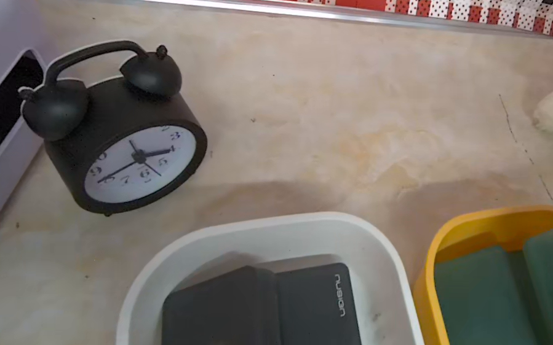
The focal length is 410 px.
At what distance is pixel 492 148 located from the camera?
0.40 meters

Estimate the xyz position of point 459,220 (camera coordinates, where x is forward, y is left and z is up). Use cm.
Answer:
(29.1, -13.7, -3.5)

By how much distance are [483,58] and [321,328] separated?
370 mm

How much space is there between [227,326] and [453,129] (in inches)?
11.22

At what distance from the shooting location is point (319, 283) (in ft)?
0.99

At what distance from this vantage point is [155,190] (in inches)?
13.76

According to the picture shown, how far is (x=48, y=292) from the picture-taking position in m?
0.33

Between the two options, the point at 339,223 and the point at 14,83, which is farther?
the point at 14,83

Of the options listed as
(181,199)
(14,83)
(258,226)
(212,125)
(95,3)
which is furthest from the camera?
(95,3)

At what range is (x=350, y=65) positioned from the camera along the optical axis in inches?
17.42

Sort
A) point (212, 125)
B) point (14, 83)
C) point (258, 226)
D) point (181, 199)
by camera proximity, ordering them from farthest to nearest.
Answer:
point (212, 125) > point (181, 199) > point (14, 83) > point (258, 226)

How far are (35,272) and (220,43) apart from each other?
0.23 m

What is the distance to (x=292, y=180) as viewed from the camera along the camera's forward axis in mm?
374

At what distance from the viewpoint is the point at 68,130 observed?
28.7 centimetres

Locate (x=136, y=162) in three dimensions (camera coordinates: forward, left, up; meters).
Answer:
(0.323, 0.089, 0.008)

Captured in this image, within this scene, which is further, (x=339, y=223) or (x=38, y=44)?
(x=38, y=44)

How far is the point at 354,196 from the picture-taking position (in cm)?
37.0

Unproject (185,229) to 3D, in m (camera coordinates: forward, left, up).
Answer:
(0.350, 0.062, -0.038)

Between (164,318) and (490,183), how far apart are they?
30.1cm

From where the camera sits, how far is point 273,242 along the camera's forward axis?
0.30 meters

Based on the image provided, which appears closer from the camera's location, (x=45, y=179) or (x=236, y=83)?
(x=45, y=179)

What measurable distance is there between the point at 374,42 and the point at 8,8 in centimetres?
31.7

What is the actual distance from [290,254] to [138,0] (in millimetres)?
301
